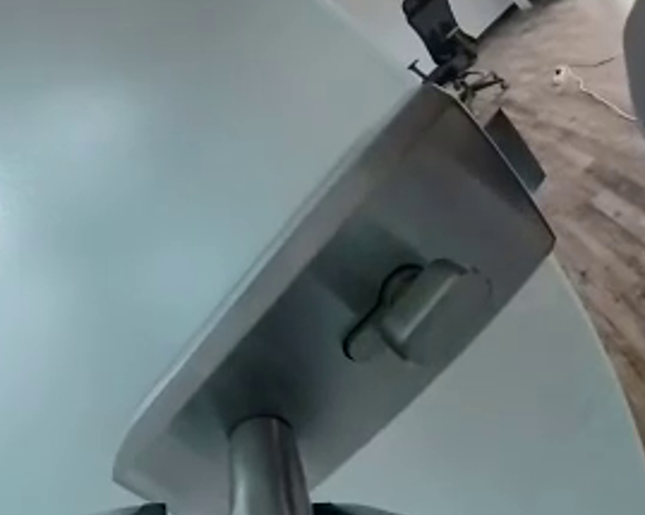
<question>What's the range from the camera to the point at [368, 192]? Roughly is fine. Don't use digits.</question>
<answer>eleven centimetres</answer>
<question>Work out how far the point at [389, 329] is from the point at [197, 446]. Roughly is fine. Don't use digits.</question>
<answer>seven centimetres</answer>
<question>i need the depth for the point at [300, 286]
Roughly is fine. Don't use digits.</question>
<answer>ten centimetres</answer>
<question>The point at [394, 338]: more than 5.1 centimetres from the lens or not?</question>
<answer>yes</answer>
<question>How far back from the lens is the point at [322, 415]? Roughly is fine. Don't use digits.</question>
<answer>ten centimetres</answer>
<question>Measure the straight-line distance from the point at [329, 259] to the point at [322, 415]. Roughly is fine. Don't use digits.</question>
<answer>five centimetres</answer>
